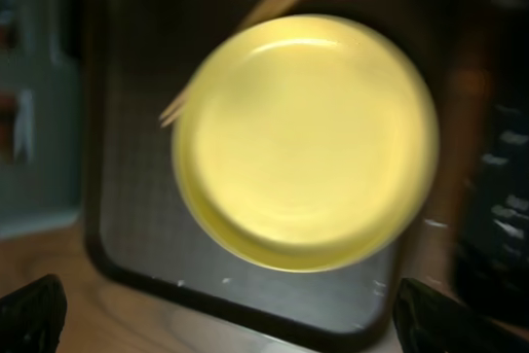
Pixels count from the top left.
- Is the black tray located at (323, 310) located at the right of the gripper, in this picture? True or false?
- True.
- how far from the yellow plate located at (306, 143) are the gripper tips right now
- Approximately 184 mm.
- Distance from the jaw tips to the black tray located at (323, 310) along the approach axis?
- Approximately 130 mm.
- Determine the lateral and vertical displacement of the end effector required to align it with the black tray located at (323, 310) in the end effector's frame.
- 78 mm right, then 133 mm down.
